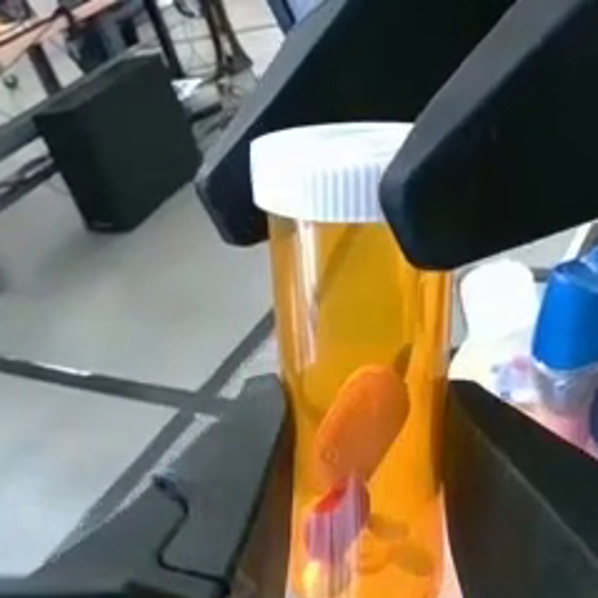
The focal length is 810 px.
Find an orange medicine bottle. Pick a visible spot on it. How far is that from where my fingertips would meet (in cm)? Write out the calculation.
Where the fingertips would meet: pixel (380, 421), depth ≈ 11.0 cm
Orange medicine bottle: pixel (364, 306), depth ≈ 9.3 cm
Ahead = object depth - fingertip depth = 9.3 - 11.0 = -1.7 cm
Right of the fingertips ≈ -0.3 cm
Down from the fingertips ≈ -1.6 cm
Total distance = √(ahead² + right² + down²) = √((-1.7)² + (-0.3)² + (-1.6)²) = 2.4 cm
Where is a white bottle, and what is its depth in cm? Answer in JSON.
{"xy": [491, 361], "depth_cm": 37.1}
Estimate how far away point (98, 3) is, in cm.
361.4
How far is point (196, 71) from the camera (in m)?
4.475
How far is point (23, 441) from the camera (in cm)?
229.3
